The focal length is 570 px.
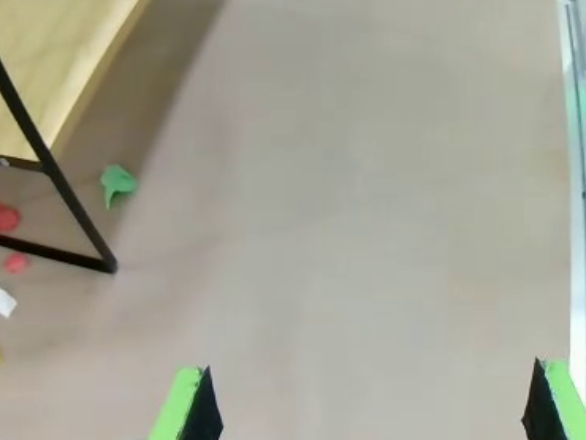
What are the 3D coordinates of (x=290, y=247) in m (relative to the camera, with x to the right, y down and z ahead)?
(-0.002, 0.024, 0.495)

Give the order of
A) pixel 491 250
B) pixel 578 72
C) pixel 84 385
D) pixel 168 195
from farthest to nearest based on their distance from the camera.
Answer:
pixel 578 72
pixel 168 195
pixel 491 250
pixel 84 385

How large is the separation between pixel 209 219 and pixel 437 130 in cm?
23.9

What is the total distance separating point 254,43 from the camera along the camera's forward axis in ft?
2.061

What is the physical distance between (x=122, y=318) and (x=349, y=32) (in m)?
0.398

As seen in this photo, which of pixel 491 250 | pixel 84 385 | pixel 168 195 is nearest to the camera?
pixel 84 385

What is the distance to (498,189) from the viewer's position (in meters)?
0.518

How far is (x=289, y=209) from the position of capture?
20.27 inches

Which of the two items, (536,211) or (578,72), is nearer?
(536,211)

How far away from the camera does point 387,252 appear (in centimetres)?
49.0

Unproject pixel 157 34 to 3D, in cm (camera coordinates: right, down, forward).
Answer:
(-16.3, -21.7, 64.4)

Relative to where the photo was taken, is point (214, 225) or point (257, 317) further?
point (214, 225)

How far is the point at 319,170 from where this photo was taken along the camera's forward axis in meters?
0.535

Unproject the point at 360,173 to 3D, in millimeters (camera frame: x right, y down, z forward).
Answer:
(62, -43, 532)

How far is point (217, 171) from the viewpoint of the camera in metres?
0.540

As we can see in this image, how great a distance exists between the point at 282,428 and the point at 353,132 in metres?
0.289

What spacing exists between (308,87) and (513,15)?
0.288 metres

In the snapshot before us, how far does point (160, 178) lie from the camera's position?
538 millimetres

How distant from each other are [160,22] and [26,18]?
242mm

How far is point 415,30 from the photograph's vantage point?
2.072ft

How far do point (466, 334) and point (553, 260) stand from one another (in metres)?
0.112

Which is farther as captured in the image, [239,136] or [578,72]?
[578,72]

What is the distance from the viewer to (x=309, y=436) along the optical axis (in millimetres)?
414
